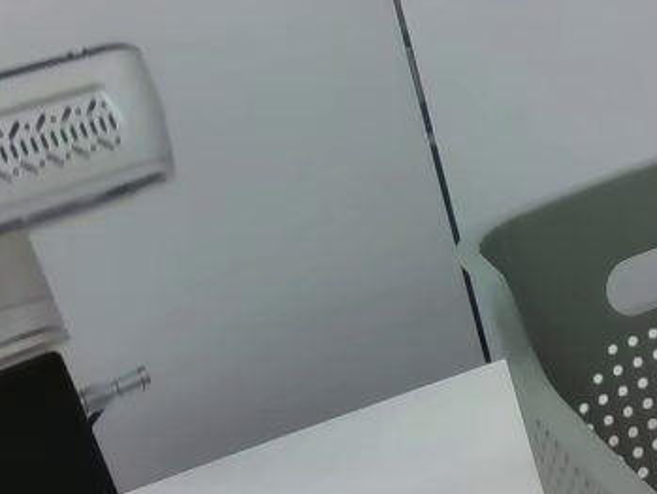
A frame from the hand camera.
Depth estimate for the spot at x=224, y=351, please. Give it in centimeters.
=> ~86.6 cm
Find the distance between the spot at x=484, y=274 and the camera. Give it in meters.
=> ~0.419 m
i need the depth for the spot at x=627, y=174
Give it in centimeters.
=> ~49.8 cm
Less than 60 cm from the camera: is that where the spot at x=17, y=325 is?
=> Yes
